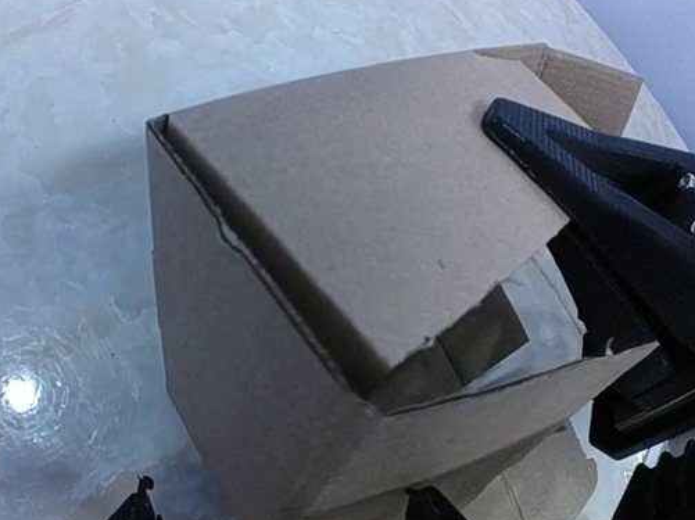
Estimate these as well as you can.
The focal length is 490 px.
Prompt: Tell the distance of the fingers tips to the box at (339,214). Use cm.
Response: I estimate 6.3 cm.

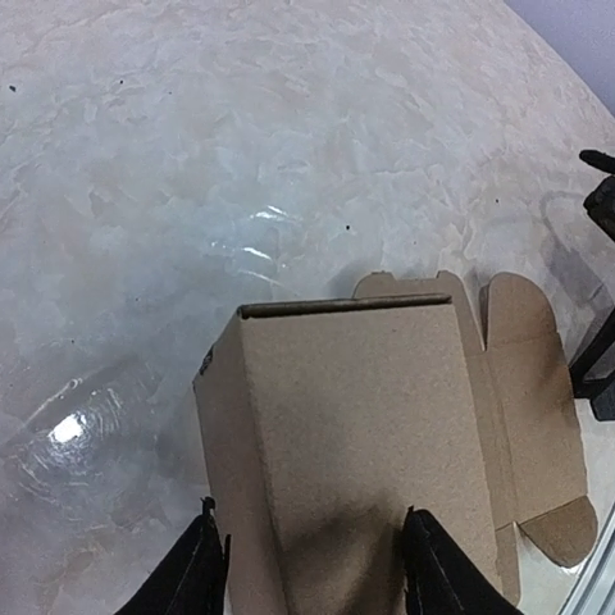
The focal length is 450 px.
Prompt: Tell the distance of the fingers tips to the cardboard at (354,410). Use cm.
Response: I estimate 3.0 cm.

